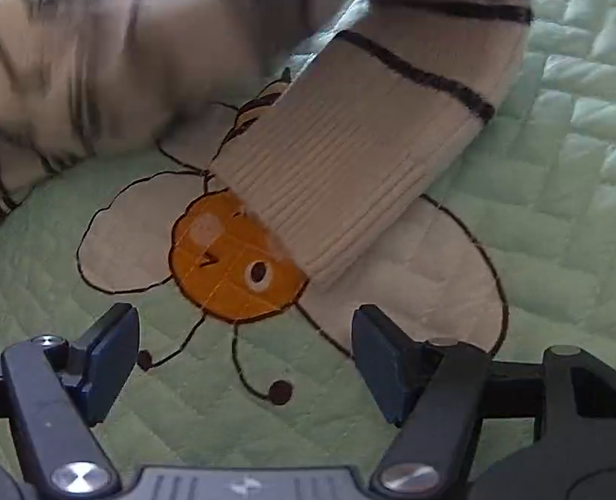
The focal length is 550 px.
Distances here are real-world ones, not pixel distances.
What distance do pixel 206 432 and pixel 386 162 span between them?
4.06 inches

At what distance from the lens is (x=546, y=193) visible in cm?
15.5

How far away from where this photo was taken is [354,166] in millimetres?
178

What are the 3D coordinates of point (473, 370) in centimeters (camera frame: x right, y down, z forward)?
(2.7, 2.0, 8.8)

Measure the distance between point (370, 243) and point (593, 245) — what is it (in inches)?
2.66

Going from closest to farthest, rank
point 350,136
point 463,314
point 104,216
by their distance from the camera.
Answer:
point 463,314 < point 350,136 < point 104,216

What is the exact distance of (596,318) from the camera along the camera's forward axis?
0.13 m

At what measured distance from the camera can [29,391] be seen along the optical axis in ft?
0.24

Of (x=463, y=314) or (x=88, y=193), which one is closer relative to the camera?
(x=463, y=314)

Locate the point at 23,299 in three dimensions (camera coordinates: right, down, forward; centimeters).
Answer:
(-13.9, 2.8, 25.1)

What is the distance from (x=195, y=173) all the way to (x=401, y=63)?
103 mm

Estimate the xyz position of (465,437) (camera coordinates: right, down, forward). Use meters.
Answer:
(0.021, 0.025, 0.070)

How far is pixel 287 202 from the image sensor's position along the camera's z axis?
18.6cm

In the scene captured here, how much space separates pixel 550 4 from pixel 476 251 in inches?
4.21

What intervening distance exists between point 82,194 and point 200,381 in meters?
0.14

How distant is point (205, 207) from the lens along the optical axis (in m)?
0.22

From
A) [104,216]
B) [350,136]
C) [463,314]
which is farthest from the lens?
[104,216]

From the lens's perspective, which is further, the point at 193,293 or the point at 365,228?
the point at 193,293

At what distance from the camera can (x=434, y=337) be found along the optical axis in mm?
153

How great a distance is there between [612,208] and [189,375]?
0.14 metres

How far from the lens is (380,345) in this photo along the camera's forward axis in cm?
10.8

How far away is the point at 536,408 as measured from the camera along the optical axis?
86mm

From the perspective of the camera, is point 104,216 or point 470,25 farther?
point 104,216
